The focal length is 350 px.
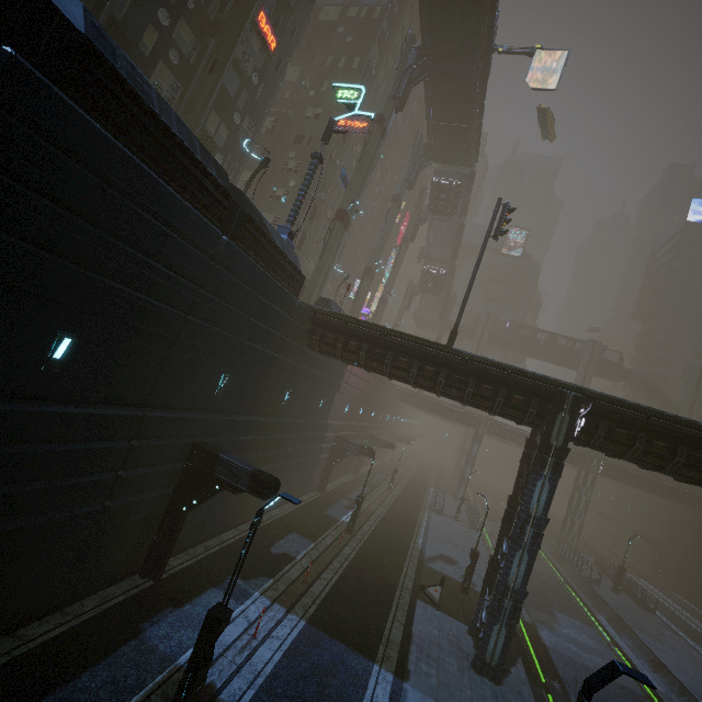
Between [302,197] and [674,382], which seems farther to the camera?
[674,382]

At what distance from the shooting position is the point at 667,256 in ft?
235

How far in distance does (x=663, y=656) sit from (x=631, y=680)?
14.5ft

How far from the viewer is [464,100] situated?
33250 mm

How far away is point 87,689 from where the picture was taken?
823 cm

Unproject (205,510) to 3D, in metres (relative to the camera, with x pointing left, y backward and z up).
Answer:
(6.42, -15.51, -7.05)

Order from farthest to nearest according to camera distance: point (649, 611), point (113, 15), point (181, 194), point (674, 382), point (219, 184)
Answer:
point (674, 382), point (649, 611), point (113, 15), point (219, 184), point (181, 194)

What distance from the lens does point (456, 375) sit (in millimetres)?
16766

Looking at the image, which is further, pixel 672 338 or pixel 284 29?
pixel 672 338

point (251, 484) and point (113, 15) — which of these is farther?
point (113, 15)

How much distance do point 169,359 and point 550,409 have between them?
14894mm

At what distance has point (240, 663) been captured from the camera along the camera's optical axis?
10.5 metres

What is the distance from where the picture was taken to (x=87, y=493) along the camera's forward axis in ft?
31.3

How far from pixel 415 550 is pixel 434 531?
6.90m

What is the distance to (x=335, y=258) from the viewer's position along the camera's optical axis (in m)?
29.2

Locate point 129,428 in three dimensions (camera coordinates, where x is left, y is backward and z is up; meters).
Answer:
(6.41, -10.17, -2.24)

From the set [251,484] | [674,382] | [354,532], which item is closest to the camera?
[251,484]

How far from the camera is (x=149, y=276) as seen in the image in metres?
9.26

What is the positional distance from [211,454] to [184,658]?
568 centimetres

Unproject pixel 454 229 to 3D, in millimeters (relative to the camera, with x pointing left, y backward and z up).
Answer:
(-14535, -49219, 16996)

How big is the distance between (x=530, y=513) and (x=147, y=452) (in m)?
14.8

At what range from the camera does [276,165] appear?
34000 mm

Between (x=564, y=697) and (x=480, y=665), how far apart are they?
4943mm
